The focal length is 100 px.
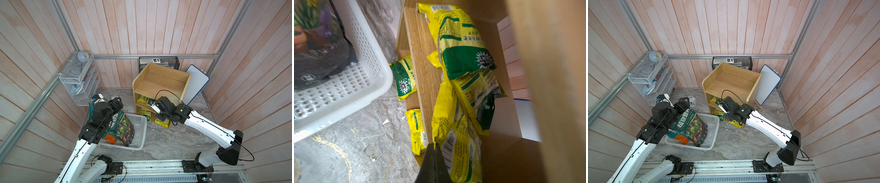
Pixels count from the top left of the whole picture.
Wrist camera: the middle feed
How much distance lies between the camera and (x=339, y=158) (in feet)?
0.798

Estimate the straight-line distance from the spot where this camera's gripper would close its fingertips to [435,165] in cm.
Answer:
3.0

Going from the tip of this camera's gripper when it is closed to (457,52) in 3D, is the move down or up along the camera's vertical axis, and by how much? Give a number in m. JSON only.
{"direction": "up", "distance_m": 0.106}

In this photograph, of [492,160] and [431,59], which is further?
[492,160]

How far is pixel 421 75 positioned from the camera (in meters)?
0.173

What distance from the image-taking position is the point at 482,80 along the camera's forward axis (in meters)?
0.189

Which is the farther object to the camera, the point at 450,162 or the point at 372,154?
the point at 372,154

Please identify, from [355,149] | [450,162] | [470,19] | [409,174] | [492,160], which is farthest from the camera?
[409,174]

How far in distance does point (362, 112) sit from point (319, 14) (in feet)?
0.665

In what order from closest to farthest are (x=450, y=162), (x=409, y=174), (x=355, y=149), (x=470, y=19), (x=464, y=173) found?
(x=450, y=162) < (x=464, y=173) < (x=470, y=19) < (x=355, y=149) < (x=409, y=174)

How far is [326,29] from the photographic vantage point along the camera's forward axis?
0.569 ft

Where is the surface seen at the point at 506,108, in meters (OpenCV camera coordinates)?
(0.186, 0.042, 0.262)

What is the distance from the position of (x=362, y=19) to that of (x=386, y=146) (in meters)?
0.290

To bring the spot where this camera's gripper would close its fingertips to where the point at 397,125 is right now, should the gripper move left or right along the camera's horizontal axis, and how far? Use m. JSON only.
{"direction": "left", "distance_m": 0.113}

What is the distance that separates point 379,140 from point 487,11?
40.8cm

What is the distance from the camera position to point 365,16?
30.9cm

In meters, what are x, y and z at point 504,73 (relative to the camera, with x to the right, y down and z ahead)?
(0.187, -0.041, 0.273)

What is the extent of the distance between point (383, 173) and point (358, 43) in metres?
0.324

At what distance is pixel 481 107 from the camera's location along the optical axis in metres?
0.185

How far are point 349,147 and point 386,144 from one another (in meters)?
0.083

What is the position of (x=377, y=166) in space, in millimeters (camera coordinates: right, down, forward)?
(-153, 189, 271)

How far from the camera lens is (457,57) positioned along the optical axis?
16.0 cm

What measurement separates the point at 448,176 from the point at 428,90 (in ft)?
0.414

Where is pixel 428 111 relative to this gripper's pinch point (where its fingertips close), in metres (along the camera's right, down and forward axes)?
(-0.010, -0.018, 0.074)

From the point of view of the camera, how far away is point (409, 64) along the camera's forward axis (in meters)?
0.304

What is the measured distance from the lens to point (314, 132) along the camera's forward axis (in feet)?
0.516

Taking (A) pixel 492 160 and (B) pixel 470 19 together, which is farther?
(A) pixel 492 160
